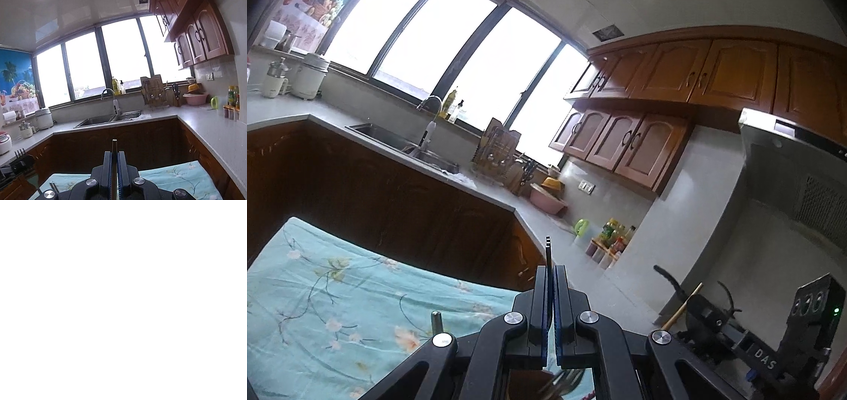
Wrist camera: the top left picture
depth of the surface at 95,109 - 201 centimeters.
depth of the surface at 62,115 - 210 centimeters.
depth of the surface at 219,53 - 71 centimeters.
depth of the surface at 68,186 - 49 centimeters.
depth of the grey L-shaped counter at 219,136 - 61 centimeters.
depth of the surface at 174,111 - 139 centimeters.
